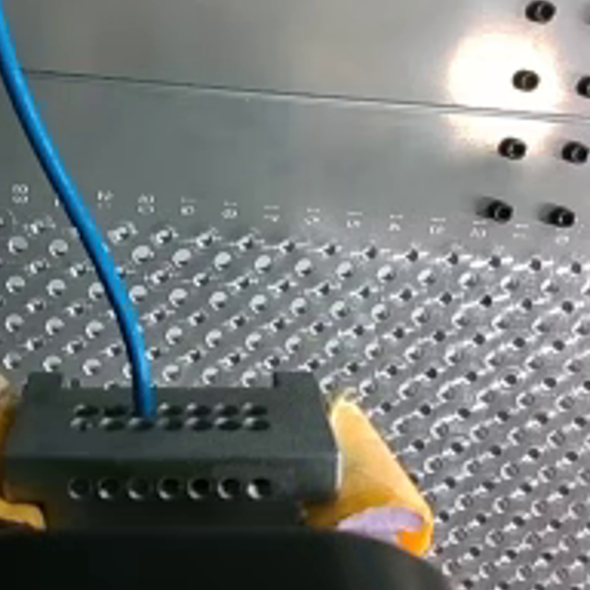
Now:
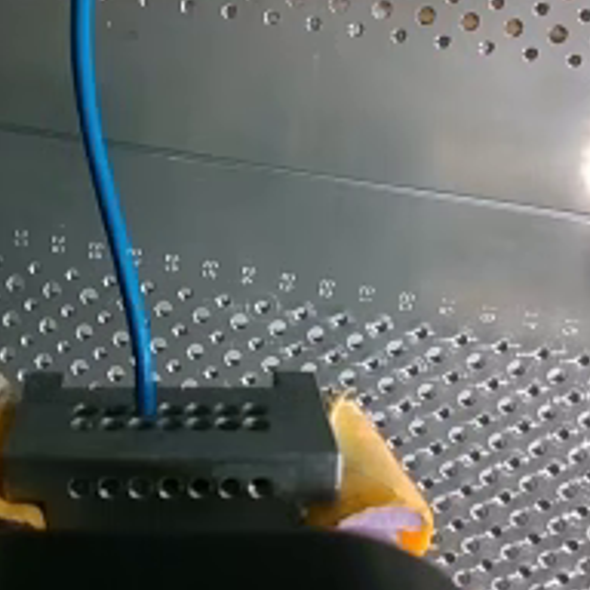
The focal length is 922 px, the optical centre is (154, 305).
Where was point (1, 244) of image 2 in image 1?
out of view
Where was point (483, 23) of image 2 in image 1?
out of view
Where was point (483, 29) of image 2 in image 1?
out of view
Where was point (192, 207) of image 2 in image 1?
out of view
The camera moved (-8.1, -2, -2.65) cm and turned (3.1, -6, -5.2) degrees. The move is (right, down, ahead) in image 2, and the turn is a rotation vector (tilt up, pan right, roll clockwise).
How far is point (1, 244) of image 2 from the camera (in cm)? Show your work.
Match in image 1: out of view, so can't triangulate
Estimated depth: about 48.2 cm
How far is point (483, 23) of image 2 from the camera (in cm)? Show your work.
Match in image 1: out of view, so can't triangulate
Estimated depth: about 42.7 cm
